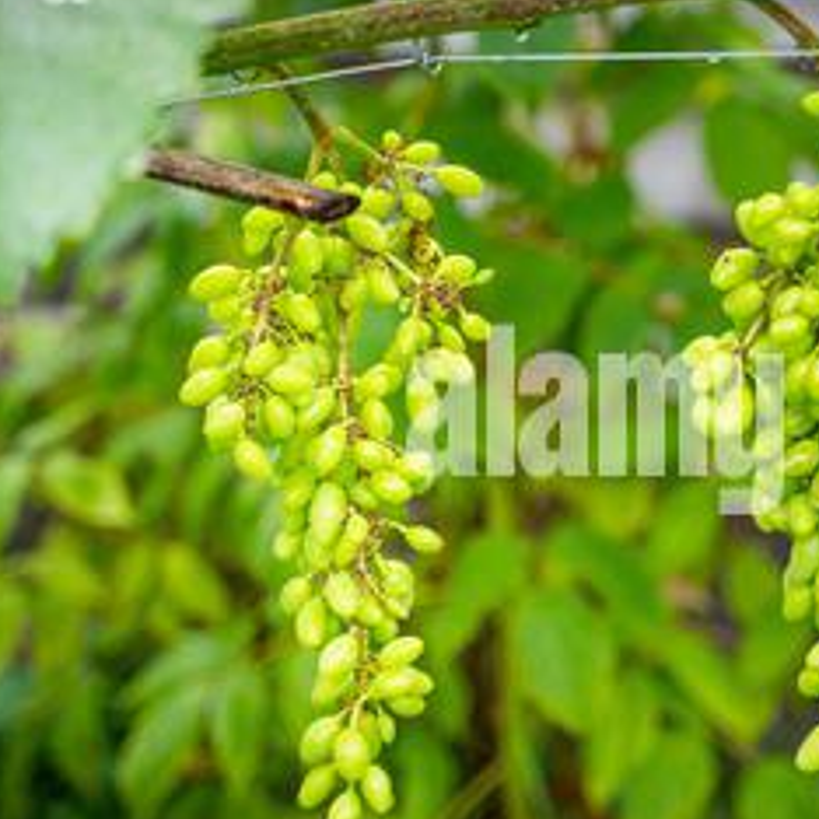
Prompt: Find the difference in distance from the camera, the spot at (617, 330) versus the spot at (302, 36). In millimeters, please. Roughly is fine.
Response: 312 millimetres

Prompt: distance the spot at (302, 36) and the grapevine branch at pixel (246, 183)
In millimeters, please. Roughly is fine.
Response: 45 millimetres

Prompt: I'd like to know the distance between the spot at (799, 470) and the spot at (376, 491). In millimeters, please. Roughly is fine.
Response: 111 millimetres

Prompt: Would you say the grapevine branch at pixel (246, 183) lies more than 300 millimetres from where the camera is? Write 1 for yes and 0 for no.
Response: 1

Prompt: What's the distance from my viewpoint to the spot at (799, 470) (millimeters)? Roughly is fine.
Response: 616 millimetres

